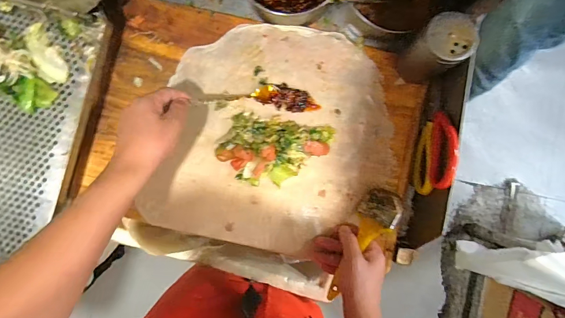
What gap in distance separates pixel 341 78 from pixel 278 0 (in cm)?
14.8

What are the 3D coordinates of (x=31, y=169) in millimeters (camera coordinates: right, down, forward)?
(-352, 14, 484)

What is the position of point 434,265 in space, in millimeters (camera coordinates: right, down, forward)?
(571, 396, 1369)

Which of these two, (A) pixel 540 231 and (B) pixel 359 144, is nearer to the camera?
(B) pixel 359 144

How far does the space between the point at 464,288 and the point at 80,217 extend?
55.92 inches

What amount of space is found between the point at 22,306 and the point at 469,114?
136.9cm

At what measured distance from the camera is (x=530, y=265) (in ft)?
2.965

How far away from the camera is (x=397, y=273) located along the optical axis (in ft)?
4.741

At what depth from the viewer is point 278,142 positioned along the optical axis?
19.75 inches

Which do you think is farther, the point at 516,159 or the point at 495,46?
the point at 516,159

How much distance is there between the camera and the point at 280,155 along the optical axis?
1.678 feet

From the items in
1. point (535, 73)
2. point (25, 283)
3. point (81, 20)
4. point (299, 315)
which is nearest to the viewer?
point (25, 283)

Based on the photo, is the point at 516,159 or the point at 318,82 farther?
the point at 516,159

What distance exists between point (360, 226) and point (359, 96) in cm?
19.2

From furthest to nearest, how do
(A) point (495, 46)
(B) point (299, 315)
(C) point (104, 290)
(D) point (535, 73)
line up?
(C) point (104, 290) > (D) point (535, 73) > (A) point (495, 46) > (B) point (299, 315)

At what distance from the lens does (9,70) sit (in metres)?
0.448

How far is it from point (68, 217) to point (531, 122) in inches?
59.85

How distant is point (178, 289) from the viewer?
1.992 ft

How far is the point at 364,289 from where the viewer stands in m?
0.458

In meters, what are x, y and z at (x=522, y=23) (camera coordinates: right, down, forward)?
(0.487, -0.277, 0.714)

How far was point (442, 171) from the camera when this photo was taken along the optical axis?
471 mm

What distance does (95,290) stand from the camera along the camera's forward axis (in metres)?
1.325

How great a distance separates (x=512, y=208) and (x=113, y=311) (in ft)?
5.070
